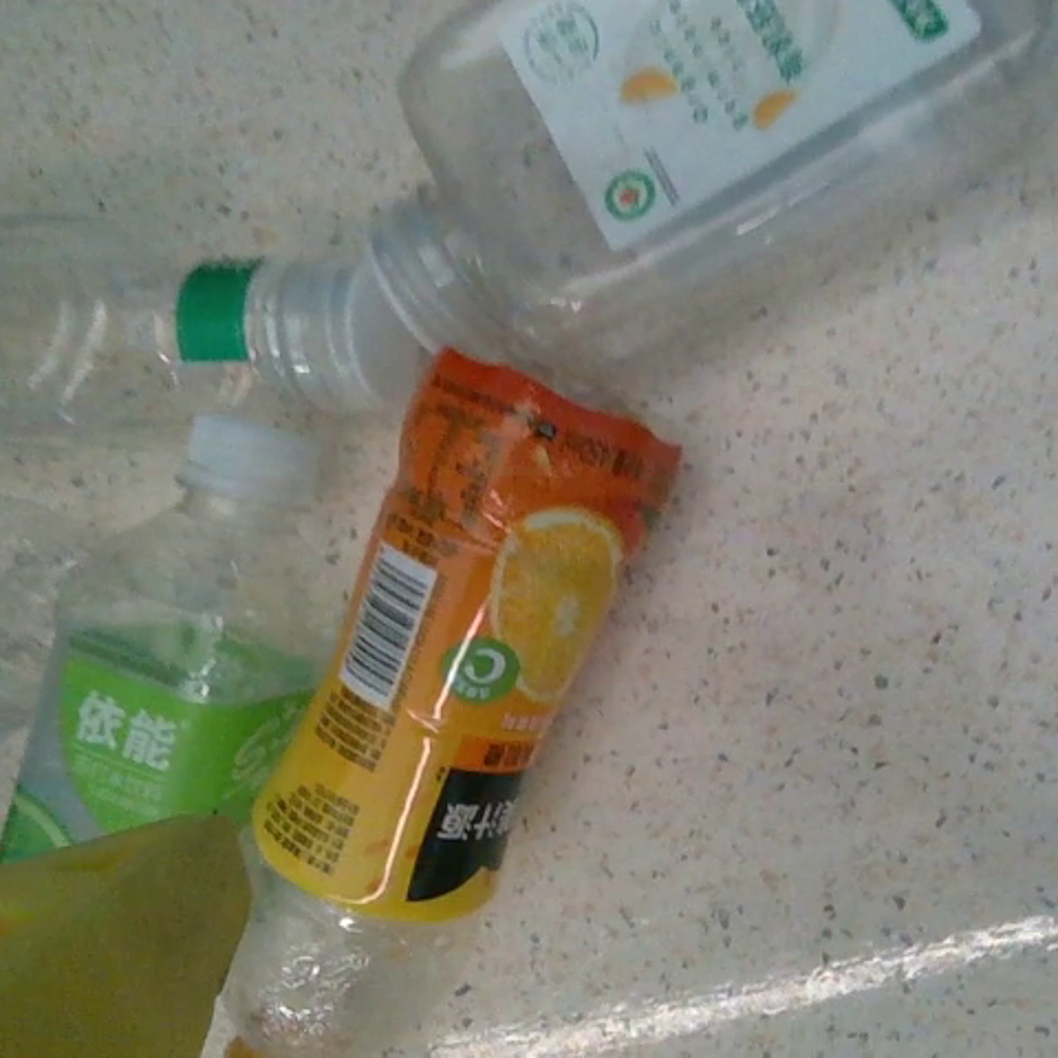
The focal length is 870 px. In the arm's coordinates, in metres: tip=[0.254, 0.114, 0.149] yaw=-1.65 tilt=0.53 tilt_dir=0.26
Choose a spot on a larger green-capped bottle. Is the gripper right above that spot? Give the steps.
Larger green-capped bottle: pixel (741, 133)
Where the gripper would land: (767, 689)
Gap right in the image ≈ 0.000 m
Gap up in the image ≈ 0.123 m
Image right, in the arm's axes = (cos(yaw), sin(yaw)) = (cos(-1.65), sin(-1.65)) = (-0.079, -0.997)
Image up, in the arm's axes = (-sin(yaw), cos(yaw)) = (0.997, -0.079)
Move = gap right · image right + gap up · image up = 0.000 · (-0.079, -0.997) + 0.123 · (0.997, -0.079) = (0.123, -0.010) m
Target = tip + move = (0.254, 0.114) + (0.123, -0.010) = (0.377, 0.104) m
Distance to move = √(0.123² + (-0.010)²) = 0.123 m
Lined up (within 0.02 m)? 0.123 ≥ 0.02, so no
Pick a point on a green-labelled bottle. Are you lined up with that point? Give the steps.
Green-labelled bottle: pixel (157, 715)
Where the gripper would land: (767, 689)
Gap right in the image ≈ -0.138 m
Gap up in the image ≈ -0.002 m
Image right, in the arm's axes = (cos(yaw), sin(yaw)) = (cos(-1.65), sin(-1.65)) = (-0.079, -0.997)
Image up, in the arm's axes = (-sin(yaw), cos(yaw)) = (0.997, -0.079)
Move = gap right · image right + gap up · image up = -0.138 · (-0.079, -0.997) + (-0.002) · (0.997, -0.079) = (0.009, 0.138) m
Target = tip + move = (0.254, 0.114) + (0.009, 0.138) = (0.263, 0.252) m
Distance to move = √(0.009² + 0.138²) = 0.138 m
Lined up (within 0.02 m)? 0.138 ≥ 0.02, so no
